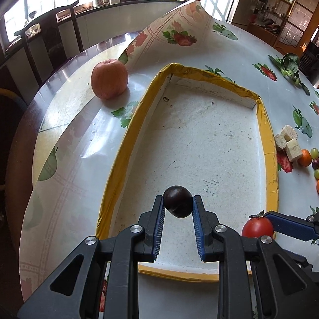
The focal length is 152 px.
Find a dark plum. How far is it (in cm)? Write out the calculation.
Position in the image: (178, 201)
Edges: (163, 201), (193, 201)
Size in pixels = 193 - 163 = 30 px
True size ~ 2.3 cm
Depth = focal length * true size / size in pixels = 152 * 2.3 / 30 = 11.7 cm
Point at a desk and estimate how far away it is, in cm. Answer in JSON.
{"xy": [70, 137], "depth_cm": 17.8}
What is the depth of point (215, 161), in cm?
20.6
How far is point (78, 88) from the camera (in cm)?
28.3
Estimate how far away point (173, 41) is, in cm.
29.3
